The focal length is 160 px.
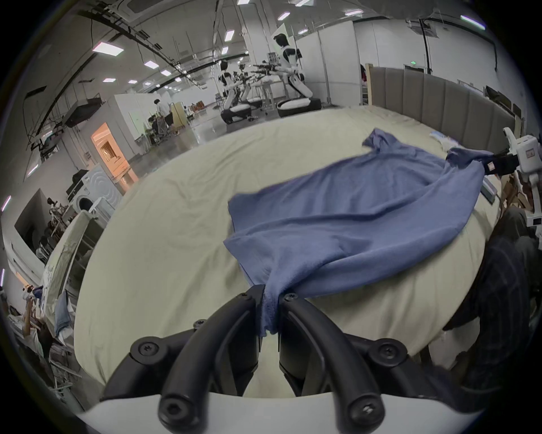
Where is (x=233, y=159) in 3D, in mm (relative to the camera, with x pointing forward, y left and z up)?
(577, 143, 223)

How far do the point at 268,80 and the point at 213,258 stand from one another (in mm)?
4076

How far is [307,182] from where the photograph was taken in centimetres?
34.7

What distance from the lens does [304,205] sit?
301 mm

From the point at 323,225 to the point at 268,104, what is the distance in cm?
504.8

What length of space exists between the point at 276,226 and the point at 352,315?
169 millimetres

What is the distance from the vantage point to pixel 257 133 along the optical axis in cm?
75.9

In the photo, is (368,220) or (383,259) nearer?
(383,259)

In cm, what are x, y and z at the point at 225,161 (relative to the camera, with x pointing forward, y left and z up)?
(58.5, 17.7, 21.9)

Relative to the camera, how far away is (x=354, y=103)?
2.18 metres

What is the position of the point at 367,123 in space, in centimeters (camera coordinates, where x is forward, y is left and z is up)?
(61.7, -48.4, 47.0)

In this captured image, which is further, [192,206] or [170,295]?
[192,206]

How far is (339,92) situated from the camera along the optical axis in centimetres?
234.0

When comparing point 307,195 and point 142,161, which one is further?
point 142,161

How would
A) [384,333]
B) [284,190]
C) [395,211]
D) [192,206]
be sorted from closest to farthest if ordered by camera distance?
[384,333], [395,211], [284,190], [192,206]

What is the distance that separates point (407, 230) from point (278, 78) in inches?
158.38

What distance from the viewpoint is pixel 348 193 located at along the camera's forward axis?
302 millimetres

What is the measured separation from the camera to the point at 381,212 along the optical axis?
22.5cm

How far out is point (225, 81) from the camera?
2.57m

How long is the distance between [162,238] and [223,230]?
0.625 feet

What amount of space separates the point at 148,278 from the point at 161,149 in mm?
5619

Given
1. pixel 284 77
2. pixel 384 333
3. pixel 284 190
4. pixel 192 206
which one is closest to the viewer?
pixel 384 333

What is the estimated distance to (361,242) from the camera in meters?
0.19
